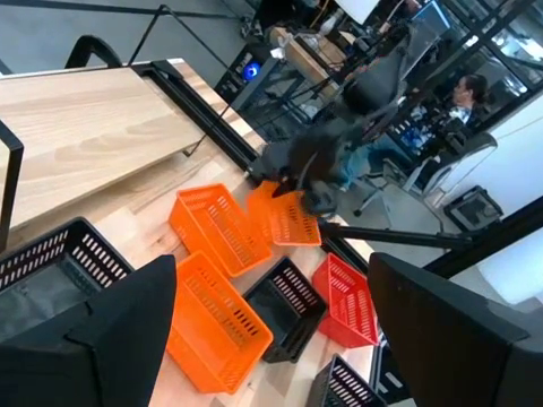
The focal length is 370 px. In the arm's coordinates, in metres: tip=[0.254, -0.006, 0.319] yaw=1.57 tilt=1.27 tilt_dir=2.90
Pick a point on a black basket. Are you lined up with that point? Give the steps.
Black basket: at (32, 282)
Spot straight below the gripper: below the image
Offset right in the image ≈ -0.039 m
Offset up in the image ≈ 0.169 m
Image right, in the arm's axes = (cos(yaw), sin(yaw)) = (cos(1.57), sin(1.57)) = (0.001, 1.000)
Image up, in the arm's axes = (-sin(yaw), cos(yaw)) = (-1.000, 0.001)
Move = offset right × image right + offset up × image up = -0.039 × (0.001, 1.000) + 0.169 × (-1.000, 0.001) = (-0.169, -0.039) m
Goal = tip + move = (0.254, -0.006) + (-0.169, -0.039) = (0.085, -0.045) m
Length of the move = √((-0.169)² + (-0.039)²) = 0.173 m
Lined up (within 0.02 m)? 0.173 ≥ 0.02, so no
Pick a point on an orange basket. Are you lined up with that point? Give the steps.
Orange basket: at (217, 317)
Spot straight below the gripper: below the image
Offset right in the image ≈ 0.196 m
Offset up in the image ≈ 0.211 m
Image right, in the arm's axes = (cos(yaw), sin(yaw)) = (cos(1.57), sin(1.57)) = (0.001, 1.000)
Image up, in the arm's axes = (-sin(yaw), cos(yaw)) = (-1.000, 0.001)
Move = offset right × image right + offset up × image up = 0.196 × (0.001, 1.000) + 0.211 × (-1.000, 0.001) = (-0.211, 0.196) m
Goal = tip + move = (0.254, -0.006) + (-0.211, 0.196) = (0.043, 0.190) m
Length of the move = √((-0.211)² + 0.196²) = 0.288 m
Lined up (within 0.02 m)? 0.288 ≥ 0.02, so no
